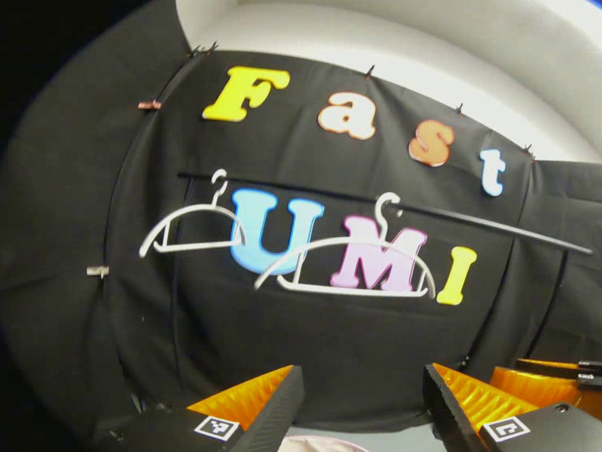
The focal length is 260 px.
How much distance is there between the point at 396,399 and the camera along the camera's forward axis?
0.876 metres

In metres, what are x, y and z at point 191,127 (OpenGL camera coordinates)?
(-0.458, 0.445, -0.884)

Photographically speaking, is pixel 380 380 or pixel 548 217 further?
pixel 380 380

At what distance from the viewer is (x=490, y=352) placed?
846 millimetres

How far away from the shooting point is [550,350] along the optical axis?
18.78 inches

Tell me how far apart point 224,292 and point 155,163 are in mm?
627

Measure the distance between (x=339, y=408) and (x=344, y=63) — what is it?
6.000ft

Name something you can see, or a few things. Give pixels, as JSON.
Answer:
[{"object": "rail", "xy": [447, 215]}]

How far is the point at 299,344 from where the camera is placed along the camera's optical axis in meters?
0.876

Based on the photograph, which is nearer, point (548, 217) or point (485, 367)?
point (548, 217)

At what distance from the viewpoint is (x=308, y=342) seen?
87.8cm

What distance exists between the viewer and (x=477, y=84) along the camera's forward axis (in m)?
1.160

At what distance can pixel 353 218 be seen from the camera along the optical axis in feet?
2.937

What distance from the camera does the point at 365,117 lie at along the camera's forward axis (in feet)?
3.042

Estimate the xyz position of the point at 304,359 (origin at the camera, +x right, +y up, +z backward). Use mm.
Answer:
(-14, -587, -875)

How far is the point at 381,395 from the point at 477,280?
2.476ft

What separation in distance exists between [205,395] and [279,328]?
1.823 feet
